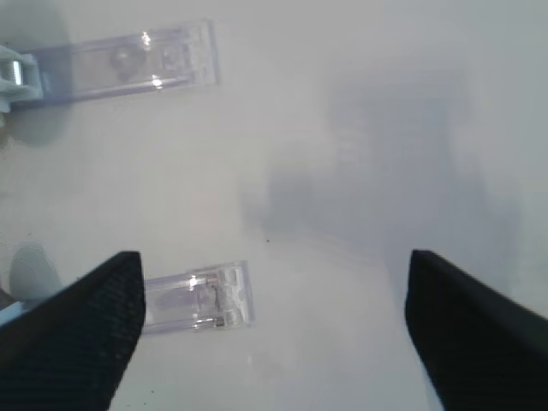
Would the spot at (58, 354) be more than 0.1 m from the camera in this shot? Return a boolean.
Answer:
False
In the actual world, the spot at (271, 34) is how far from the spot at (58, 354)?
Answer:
Estimated: 0.211 m.
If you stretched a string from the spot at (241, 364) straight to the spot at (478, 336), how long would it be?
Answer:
About 0.206 m, straight-line.
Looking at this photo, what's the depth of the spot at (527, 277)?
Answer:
I'd estimate 0.258 m.
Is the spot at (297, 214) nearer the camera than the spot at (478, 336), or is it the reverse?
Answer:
It looks like the spot at (478, 336) is nearer.
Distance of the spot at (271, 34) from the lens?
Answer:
Looks like 0.246 m.
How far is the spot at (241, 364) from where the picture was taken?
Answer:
0.264 m or so.
